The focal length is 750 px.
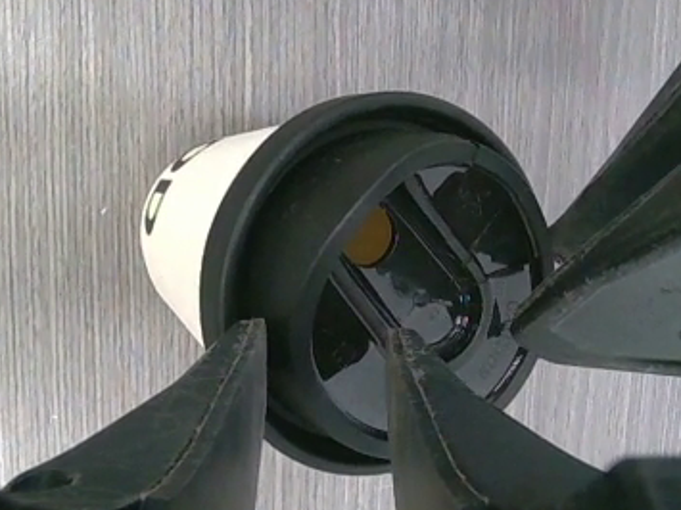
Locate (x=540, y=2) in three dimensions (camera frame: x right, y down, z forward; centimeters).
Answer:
(8.5, -10.8, 32.1)

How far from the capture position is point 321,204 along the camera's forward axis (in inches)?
5.82

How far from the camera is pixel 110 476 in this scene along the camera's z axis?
0.247 ft

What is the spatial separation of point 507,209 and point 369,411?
0.05 metres

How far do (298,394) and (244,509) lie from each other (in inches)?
1.45

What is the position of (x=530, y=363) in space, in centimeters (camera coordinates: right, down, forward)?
(4.5, 2.6, 17.7)

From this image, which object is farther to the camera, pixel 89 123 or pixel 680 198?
pixel 89 123

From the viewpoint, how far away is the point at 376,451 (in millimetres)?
161

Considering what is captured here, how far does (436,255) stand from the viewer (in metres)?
0.16

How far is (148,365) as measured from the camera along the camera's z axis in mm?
260

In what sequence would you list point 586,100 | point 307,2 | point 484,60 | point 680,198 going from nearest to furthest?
point 680,198, point 307,2, point 484,60, point 586,100

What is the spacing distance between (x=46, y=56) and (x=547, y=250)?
16.0 centimetres

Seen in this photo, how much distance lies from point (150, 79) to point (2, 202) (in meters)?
0.06

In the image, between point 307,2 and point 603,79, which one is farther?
point 603,79

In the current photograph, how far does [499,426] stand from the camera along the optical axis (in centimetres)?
9.3

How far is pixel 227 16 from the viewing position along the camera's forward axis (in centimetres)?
25.4

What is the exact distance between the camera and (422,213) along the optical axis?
0.16m

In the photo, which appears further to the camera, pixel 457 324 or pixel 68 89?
pixel 68 89

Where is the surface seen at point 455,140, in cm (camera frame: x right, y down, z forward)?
(2.4, -2.4, 15.6)

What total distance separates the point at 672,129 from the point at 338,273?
0.243ft

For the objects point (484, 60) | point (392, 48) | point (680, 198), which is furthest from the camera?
point (484, 60)

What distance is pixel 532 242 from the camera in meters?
0.17

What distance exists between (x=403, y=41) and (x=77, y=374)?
6.74 inches
